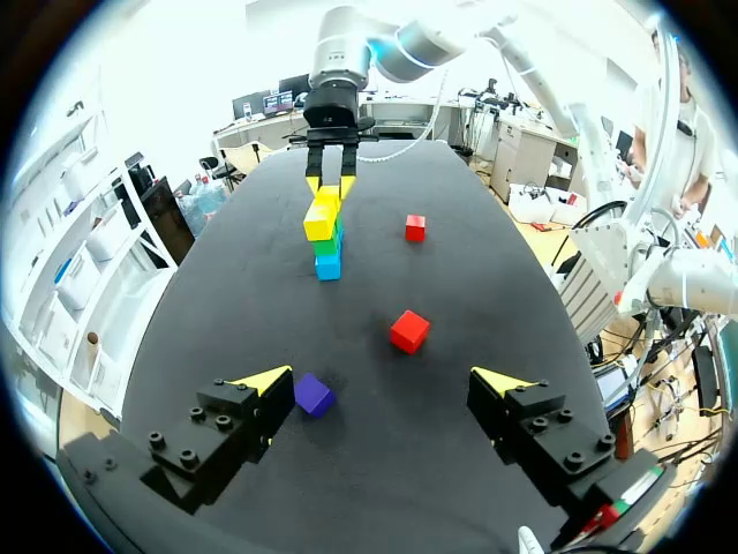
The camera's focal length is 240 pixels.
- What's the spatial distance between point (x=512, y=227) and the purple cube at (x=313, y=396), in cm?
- 44.1 centimetres
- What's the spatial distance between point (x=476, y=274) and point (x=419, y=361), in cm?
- 16.4 centimetres
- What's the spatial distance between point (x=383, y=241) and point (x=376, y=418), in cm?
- 26.8 centimetres
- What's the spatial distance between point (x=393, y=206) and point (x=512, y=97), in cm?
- 216.7 centimetres
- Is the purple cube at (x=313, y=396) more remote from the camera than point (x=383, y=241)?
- no
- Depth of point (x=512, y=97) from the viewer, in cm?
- 147.3 centimetres
